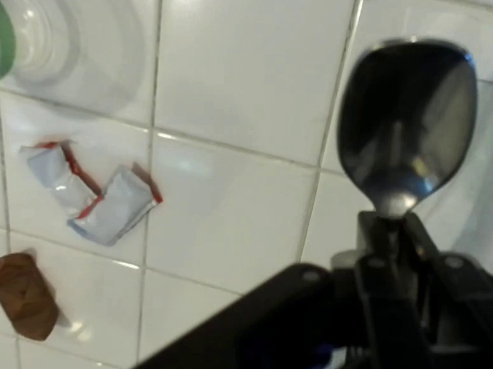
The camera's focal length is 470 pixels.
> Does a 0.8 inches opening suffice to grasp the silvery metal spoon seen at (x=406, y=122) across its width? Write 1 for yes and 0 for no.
0
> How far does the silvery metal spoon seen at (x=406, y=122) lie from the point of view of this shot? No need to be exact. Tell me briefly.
Measured from the camera, the silvery metal spoon seen at (x=406, y=122) is 6 inches away.
